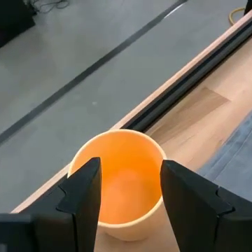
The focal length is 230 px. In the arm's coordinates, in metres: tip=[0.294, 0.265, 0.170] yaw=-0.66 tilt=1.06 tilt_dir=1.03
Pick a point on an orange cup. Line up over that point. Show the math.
Orange cup: at (119, 182)
Spot straight below the gripper: (155, 246)
Offset right in the picture ≈ -0.035 m
Offset up in the picture ≈ 0.071 m
Picture right, in the arm's axes = (cos(yaw), sin(yaw)) = (cos(-0.66), sin(-0.66)) = (0.790, -0.613)
Picture up, in the arm's axes = (-sin(yaw), cos(yaw)) = (0.613, 0.790)
Move = offset right × picture right + offset up × picture up = -0.035 × (0.790, -0.613) + 0.071 × (0.613, 0.790) = (0.016, 0.078) m
New position = tip + move = (0.294, 0.265) + (0.016, 0.078) = (0.310, 0.343) m
Distance to move = √(0.016² + 0.078²) = 0.080 m
Lined up already (within 0.02 m)? 0.080 ≥ 0.02, so no
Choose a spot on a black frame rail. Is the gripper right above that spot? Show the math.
Black frame rail: at (213, 57)
Spot straight below the gripper: (155, 246)
Offset right in the picture ≈ 0.130 m
Offset up in the picture ≈ 0.265 m
Picture right, in the arm's axes = (cos(yaw), sin(yaw)) = (cos(-0.66), sin(-0.66)) = (0.790, -0.613)
Picture up, in the arm's axes = (-sin(yaw), cos(yaw)) = (0.613, 0.790)
Move = offset right × picture right + offset up × picture up = 0.130 × (0.790, -0.613) + 0.265 × (0.613, 0.790) = (0.265, 0.130) m
New position = tip + move = (0.294, 0.265) + (0.265, 0.130) = (0.559, 0.395) m
Distance to move = √(0.265² + 0.130²) = 0.295 m
Lined up (within 0.02 m)? 0.295 ≥ 0.02, so no
